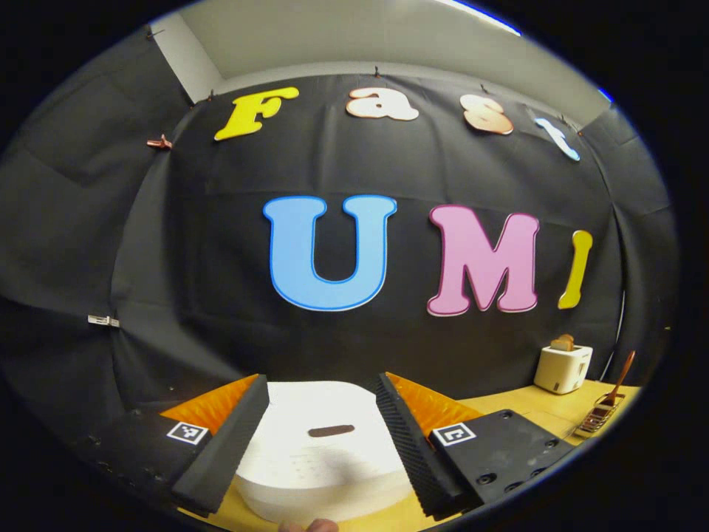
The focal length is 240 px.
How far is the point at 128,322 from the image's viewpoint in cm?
41.4

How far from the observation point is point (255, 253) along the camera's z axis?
1.878 ft

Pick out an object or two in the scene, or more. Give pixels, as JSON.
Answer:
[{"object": "wooden spoon", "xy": [608, 402]}]

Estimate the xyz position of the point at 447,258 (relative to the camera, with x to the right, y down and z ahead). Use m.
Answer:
(0.230, -0.023, 0.552)

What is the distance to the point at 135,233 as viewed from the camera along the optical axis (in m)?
0.485

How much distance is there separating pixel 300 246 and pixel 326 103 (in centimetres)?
61.4

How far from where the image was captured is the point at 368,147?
0.605 metres

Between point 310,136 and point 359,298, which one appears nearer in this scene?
point 359,298

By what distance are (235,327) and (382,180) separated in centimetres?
59.6

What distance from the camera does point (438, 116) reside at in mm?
609

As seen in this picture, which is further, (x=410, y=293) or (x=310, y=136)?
(x=310, y=136)

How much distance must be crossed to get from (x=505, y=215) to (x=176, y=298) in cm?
98.0

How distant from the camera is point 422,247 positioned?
559 mm

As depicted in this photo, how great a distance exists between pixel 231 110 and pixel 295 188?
0.587 metres

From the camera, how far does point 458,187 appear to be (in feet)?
1.866

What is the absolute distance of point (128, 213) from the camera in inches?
18.33

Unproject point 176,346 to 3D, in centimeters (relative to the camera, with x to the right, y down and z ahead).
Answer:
(-51.1, 26.9, 50.3)
